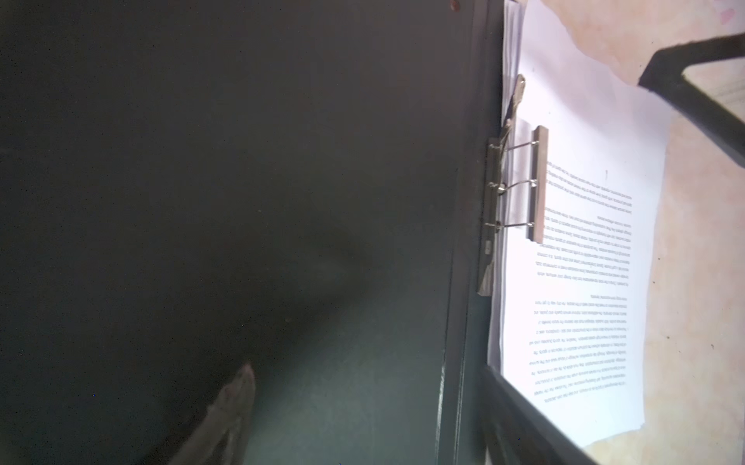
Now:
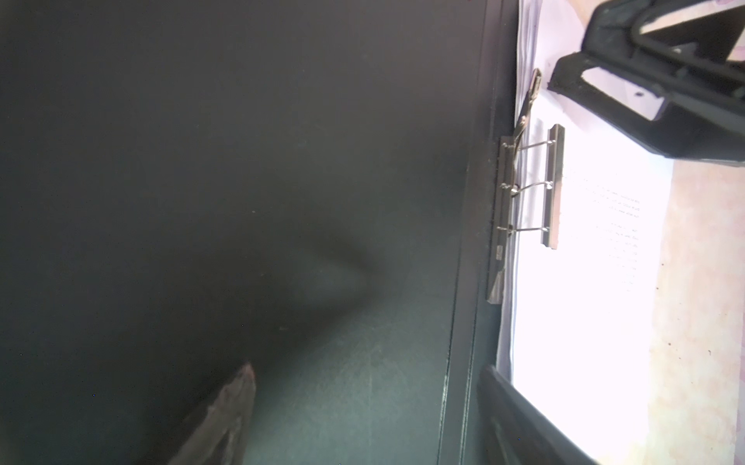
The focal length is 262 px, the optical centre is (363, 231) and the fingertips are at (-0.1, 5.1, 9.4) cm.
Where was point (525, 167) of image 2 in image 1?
[511, 166]
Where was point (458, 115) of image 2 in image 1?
[446, 120]
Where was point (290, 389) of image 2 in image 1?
[296, 378]
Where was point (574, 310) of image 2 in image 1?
[564, 302]
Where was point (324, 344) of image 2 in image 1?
[327, 335]
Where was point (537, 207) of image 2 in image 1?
[523, 204]
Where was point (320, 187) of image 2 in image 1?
[317, 189]
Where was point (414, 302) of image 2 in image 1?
[409, 295]
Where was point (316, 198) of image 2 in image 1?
[313, 200]
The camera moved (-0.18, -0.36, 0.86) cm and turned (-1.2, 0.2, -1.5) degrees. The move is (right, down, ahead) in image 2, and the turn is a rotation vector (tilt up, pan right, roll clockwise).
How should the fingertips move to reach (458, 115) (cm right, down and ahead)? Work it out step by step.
Match in image 1: (446, 120)
Lens distortion: small
Without the rotation = (446, 120) rotated by (1.2, -0.2, 1.5) degrees = (449, 116)
Disparity in x = 449 − 458 = -9 px, too small to triangulate
Depth ≈ 14.6 cm
Right of the camera ≈ 5.3 cm
Down from the camera ≈ -6.1 cm
Offset = (right, down, depth) − fingertips = (5.3, -6.1, 14.6) − (-0.1, 5.1, 9.4) = (5.4, -11.2, 5.2) cm
Would the fingertips close on that exact spot? no
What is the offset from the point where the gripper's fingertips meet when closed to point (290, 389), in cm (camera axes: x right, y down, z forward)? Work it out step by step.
Match in image 1: (296, 378)
Lens distortion: small
Without the rotation = (296, 378) rotated by (1.2, -0.2, 1.5) degrees = (292, 369)
Disparity in y = 369 − 389 = -20 px
Pixels from centre = 369 − 231 = 138 px
Depth = (focal length × move down − pixels from centre × move ahead) ÷ disparity = (262 × (-0.36) − 138 × 0.86) ÷ (-20) = (-94.32 − 118.68) ÷ (-20) = -213 ÷ (-20) = 10.7 cm
Right of the camera ≈ -3.0 cm
Down from the camera ≈ 6.0 cm
Offset = (right, down, depth) − fingertips = (-3.0, 6.0, 10.7) − (-0.1, 5.1, 9.4) = (-2.9, 0.9, 1.3) cm
Would the fingertips close on that exact spot? maybe
